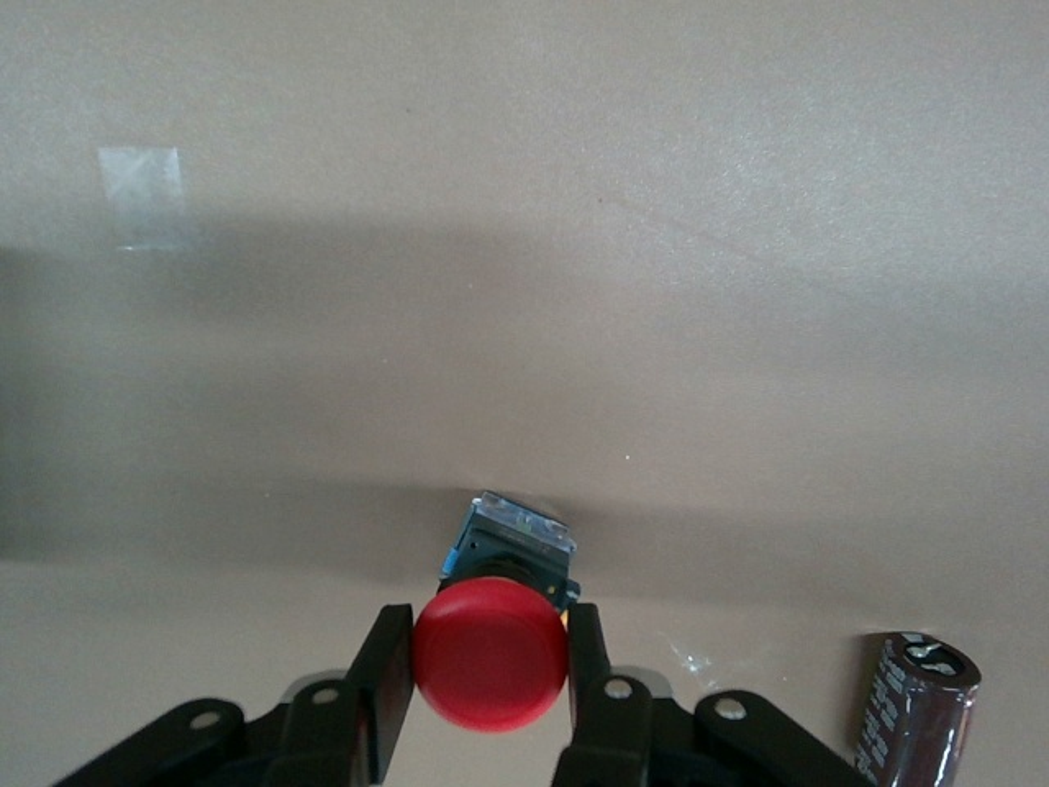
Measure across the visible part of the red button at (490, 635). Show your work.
True size: about 3.7 cm
Edges: (490, 577), (490, 732)
Size in pixels = 732 - 577 = 155 px
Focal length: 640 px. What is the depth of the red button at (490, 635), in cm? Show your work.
Distance = focal length * true size / size in pixels = 640 * 3.7 / 155 = 15.3 cm
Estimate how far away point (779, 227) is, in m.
0.196
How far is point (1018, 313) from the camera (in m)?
0.204
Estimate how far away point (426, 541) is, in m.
0.225
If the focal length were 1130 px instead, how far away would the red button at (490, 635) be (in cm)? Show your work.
Distance = focal length * true size / size in pixels = 1130 * 3.7 / 155 = 27.0 cm
